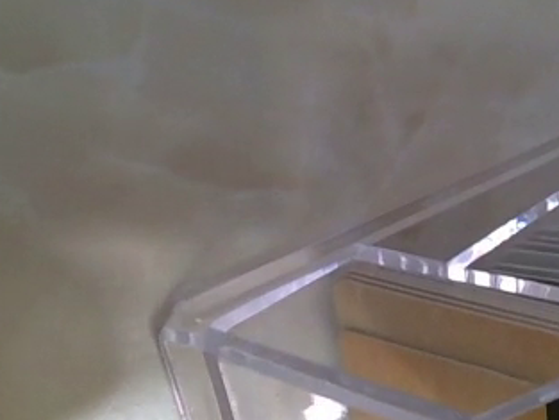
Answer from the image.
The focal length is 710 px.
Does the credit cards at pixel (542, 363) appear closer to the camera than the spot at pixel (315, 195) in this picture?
yes
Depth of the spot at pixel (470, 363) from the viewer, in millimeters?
93
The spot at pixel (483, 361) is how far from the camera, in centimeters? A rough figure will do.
9
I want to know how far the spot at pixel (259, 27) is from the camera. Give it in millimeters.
99
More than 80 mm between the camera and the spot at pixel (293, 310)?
yes
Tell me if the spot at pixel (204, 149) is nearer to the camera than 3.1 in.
no
